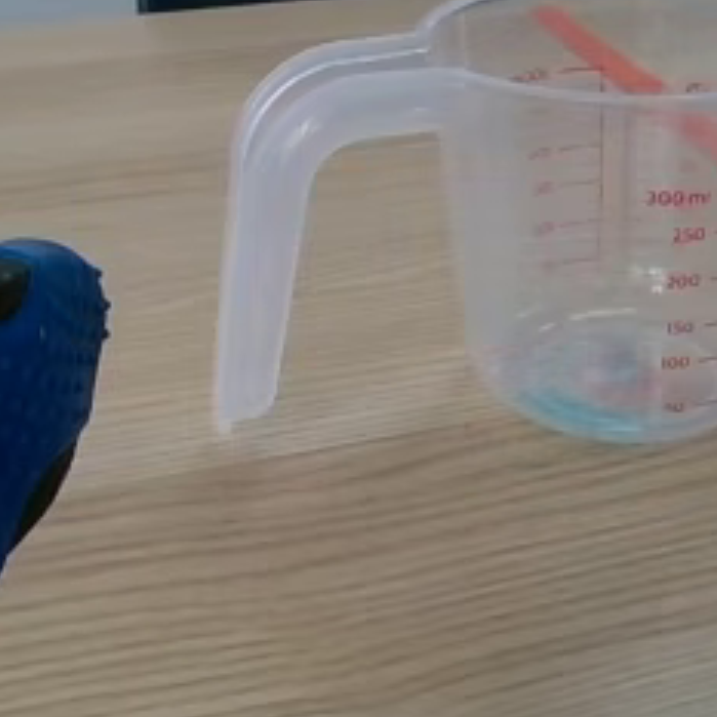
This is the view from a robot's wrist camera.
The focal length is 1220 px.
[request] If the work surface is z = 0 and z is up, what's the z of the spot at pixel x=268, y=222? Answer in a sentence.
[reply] Its height is 5.3 centimetres.
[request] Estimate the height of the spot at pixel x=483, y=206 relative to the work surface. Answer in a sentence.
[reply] It's 5.7 centimetres up.
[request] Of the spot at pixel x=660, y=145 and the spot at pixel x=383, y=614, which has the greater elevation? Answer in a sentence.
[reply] It's the spot at pixel x=660, y=145.
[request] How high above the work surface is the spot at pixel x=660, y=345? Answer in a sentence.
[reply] It's 2.9 centimetres up.
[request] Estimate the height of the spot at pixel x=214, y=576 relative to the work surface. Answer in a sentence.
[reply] Its height is 0.0 centimetres.
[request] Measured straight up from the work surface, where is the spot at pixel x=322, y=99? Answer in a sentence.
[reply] It's 7.8 centimetres up.
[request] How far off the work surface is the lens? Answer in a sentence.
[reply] It's 15.8 centimetres up.
